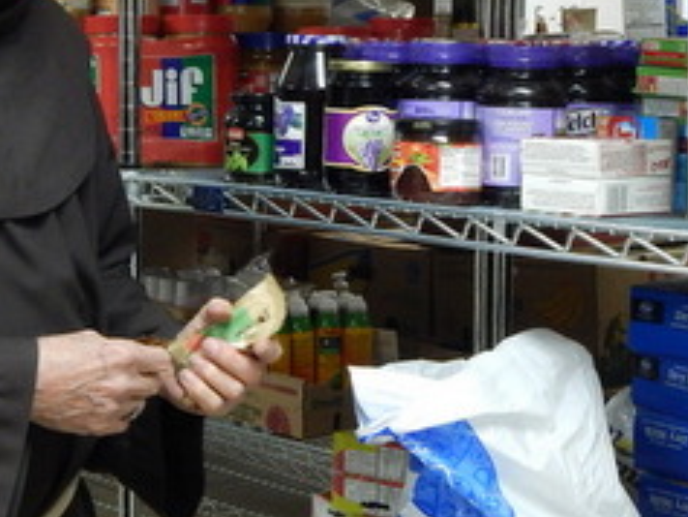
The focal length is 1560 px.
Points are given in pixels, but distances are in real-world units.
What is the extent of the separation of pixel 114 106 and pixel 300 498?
0.78 m

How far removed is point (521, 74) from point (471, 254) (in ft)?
2.89

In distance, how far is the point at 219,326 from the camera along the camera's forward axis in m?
1.65

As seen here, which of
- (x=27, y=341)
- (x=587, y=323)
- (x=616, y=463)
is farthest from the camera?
(x=587, y=323)

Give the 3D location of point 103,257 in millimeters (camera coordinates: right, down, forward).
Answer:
(-297, -2, 1911)

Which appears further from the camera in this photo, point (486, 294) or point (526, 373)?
point (486, 294)

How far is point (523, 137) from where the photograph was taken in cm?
168

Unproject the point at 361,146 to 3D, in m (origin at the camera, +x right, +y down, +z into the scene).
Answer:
(0.02, -0.13, 1.81)

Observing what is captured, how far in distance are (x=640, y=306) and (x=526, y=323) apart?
2.14 feet

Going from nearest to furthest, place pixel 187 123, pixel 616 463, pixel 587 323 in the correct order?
pixel 616 463, pixel 187 123, pixel 587 323

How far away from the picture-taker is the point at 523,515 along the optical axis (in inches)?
63.7

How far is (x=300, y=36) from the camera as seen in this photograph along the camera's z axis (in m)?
2.00

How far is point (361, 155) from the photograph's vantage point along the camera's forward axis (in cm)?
182

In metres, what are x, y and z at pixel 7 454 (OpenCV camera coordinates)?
(-0.32, 0.19, 1.49)

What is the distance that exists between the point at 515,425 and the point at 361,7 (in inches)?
44.2

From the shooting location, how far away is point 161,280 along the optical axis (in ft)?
8.85

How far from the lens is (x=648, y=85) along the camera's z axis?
1.72m

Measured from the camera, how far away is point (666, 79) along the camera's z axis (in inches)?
67.1

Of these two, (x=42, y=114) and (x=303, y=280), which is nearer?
(x=42, y=114)

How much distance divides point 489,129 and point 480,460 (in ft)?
1.19

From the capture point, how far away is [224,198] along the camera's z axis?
6.61 ft

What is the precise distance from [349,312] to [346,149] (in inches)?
32.0

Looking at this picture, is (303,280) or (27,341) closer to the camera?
(27,341)
